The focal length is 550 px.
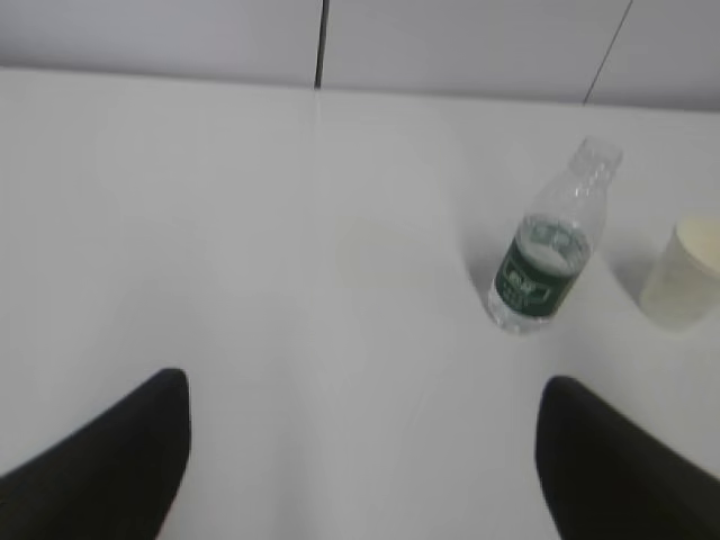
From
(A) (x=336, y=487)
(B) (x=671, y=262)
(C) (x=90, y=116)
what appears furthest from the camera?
(C) (x=90, y=116)

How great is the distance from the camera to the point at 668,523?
2.92 inches

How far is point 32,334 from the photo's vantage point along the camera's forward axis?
0.40 meters

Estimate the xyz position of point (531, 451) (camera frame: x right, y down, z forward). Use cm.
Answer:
(12.0, 14.0, 39.1)

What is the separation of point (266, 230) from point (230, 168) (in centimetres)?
10.0

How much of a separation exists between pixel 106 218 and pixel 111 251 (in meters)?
0.04

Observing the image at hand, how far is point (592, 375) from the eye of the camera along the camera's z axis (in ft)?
1.47

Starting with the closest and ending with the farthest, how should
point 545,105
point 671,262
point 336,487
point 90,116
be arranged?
point 336,487, point 671,262, point 90,116, point 545,105

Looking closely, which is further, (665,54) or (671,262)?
(665,54)

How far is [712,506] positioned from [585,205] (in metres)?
0.36

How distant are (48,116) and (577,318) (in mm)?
571

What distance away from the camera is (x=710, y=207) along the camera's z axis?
65.2 centimetres

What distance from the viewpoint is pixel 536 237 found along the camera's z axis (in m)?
0.42

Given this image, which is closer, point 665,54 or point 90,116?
point 90,116

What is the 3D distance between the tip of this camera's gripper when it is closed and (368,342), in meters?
0.32

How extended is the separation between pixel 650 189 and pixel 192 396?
0.56m

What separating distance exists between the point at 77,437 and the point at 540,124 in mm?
736

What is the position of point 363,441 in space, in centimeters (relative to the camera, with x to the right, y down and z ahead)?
(0.3, 13.0, 37.9)

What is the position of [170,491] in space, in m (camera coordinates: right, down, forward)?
(-0.037, 0.047, 0.109)

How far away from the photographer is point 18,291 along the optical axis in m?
0.43

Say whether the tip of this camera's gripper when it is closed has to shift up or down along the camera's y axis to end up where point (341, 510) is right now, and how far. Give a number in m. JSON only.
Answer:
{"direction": "down", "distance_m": 0.128}

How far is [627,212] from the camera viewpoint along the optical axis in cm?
62.1

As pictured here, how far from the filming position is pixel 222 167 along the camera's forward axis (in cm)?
57.5

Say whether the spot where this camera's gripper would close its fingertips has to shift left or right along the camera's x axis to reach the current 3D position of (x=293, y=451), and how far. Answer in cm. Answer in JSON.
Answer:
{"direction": "left", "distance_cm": 4.6}

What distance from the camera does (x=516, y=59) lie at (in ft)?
2.47

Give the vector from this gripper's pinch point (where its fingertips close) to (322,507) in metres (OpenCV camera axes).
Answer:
(-0.026, 0.126, 0.223)
